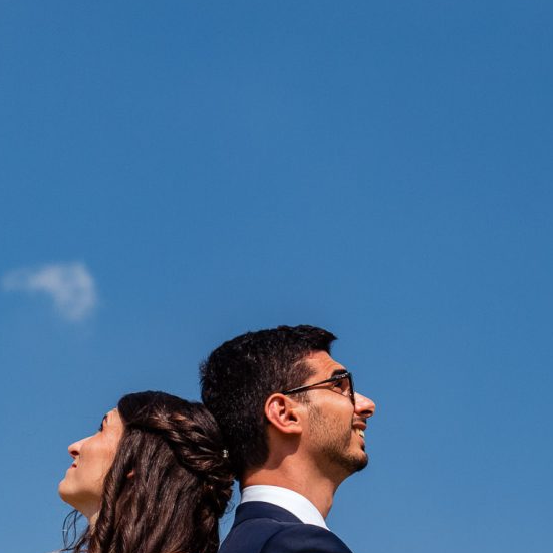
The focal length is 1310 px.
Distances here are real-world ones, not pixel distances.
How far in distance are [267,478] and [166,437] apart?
15.1 inches

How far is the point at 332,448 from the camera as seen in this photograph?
4569 mm

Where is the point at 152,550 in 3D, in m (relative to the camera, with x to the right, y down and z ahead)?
(-0.42, 0.92, 4.37)

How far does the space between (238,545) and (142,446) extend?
0.66 meters

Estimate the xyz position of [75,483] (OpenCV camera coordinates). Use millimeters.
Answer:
(-712, 734, 4631)

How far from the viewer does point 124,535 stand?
4433 mm

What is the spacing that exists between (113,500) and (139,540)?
0.59 feet

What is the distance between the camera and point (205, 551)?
4569 millimetres

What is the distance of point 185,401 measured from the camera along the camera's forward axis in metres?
4.78

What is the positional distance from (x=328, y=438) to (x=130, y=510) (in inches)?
28.6

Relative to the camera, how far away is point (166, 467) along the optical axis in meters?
4.55

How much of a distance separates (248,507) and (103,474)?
1.78 feet

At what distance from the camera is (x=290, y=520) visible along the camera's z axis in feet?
14.1

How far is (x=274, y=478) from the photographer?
4567mm

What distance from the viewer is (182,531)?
4452 millimetres

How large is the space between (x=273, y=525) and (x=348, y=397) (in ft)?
2.56

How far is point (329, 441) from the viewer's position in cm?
457

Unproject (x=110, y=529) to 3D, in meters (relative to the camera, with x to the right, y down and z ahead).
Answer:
(-0.57, 0.87, 4.48)

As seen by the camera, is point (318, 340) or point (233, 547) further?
point (318, 340)
